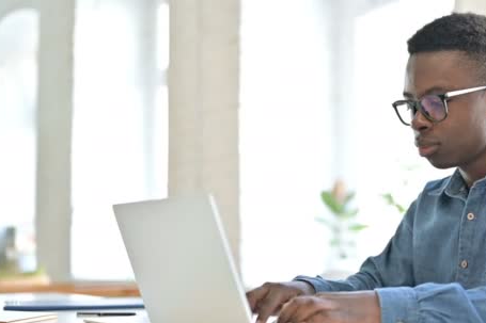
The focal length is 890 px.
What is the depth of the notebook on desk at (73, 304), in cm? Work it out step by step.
Edge pixels: (3, 305), (143, 302)
Physical span ~ 29.5 cm
Span in the image = sqrt((143 - 3)**2 + (305 - 302)**2) = 140 px
Distance = focal length * physical span / span in the image = 890 * 29.5 / 140 = 187.5 cm
